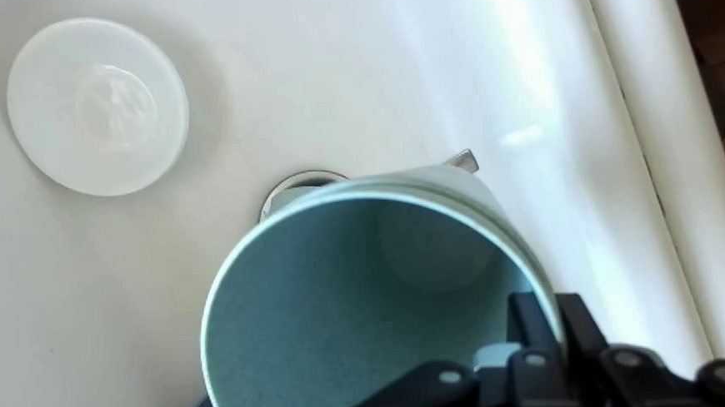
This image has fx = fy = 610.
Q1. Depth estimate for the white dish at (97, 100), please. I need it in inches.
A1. 19.7

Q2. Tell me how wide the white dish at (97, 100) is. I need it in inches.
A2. 5.5

